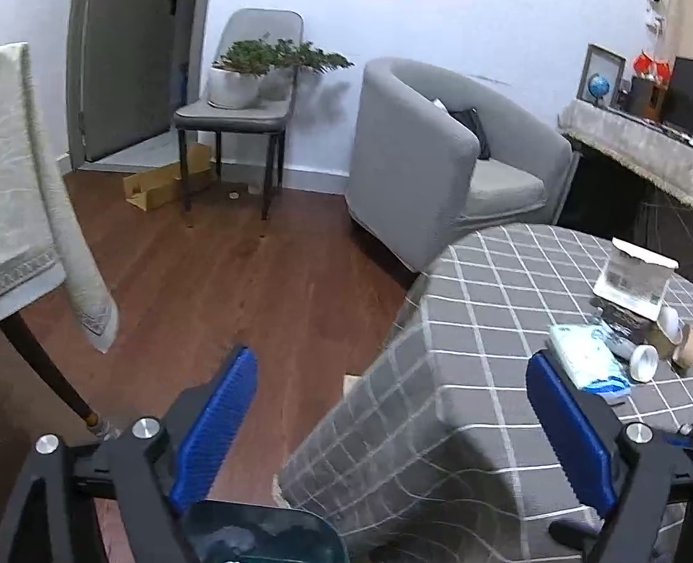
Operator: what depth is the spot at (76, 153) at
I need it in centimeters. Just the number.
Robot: 172
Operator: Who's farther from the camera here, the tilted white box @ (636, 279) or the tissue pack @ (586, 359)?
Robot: tilted white box
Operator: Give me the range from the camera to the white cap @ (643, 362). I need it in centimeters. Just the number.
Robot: 25
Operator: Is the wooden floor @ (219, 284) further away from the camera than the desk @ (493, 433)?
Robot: yes
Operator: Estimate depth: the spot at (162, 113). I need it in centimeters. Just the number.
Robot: 230
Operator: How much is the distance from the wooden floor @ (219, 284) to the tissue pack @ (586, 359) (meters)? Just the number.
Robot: 1.05
